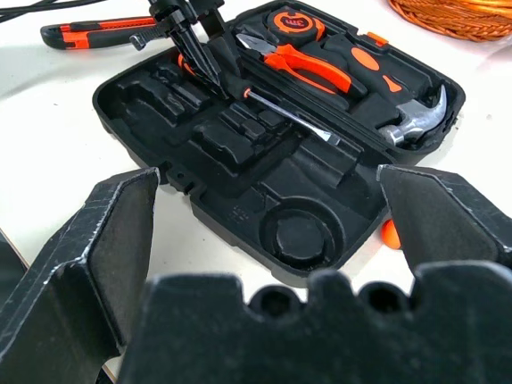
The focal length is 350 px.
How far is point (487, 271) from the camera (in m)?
0.06
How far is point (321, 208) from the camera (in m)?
0.26
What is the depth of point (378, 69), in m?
0.36
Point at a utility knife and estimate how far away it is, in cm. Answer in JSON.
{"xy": [99, 32], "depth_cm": 39.0}
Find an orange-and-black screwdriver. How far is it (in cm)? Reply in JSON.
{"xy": [288, 115], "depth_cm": 30.5}
